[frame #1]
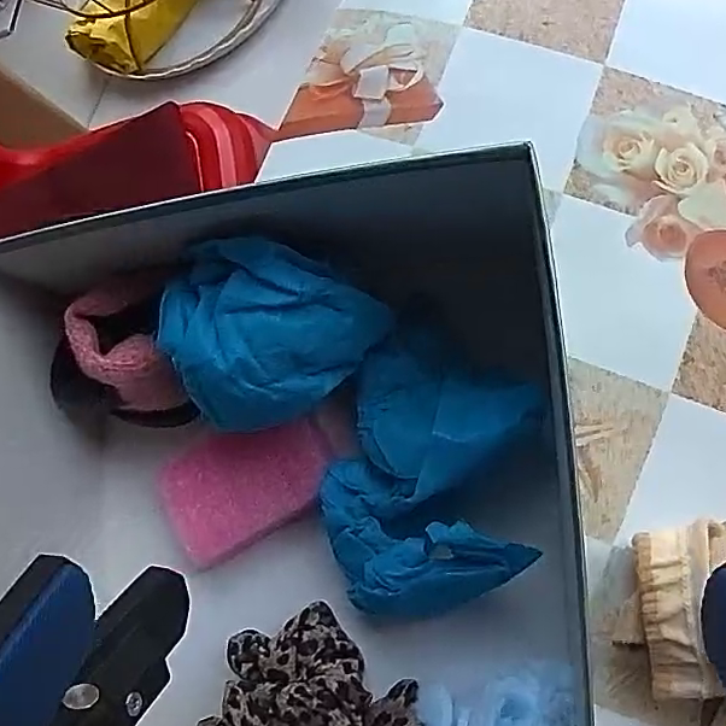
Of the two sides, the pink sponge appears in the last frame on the left.
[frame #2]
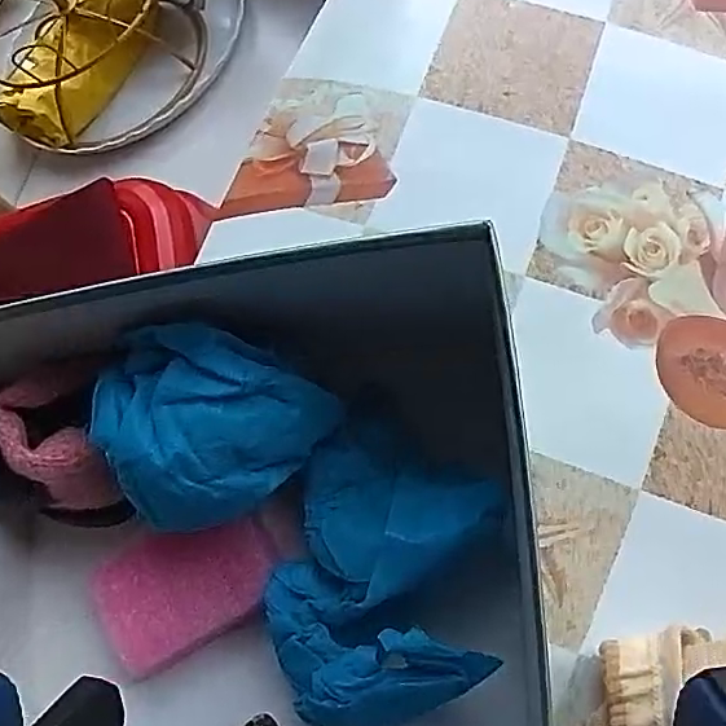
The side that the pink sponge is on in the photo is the left.
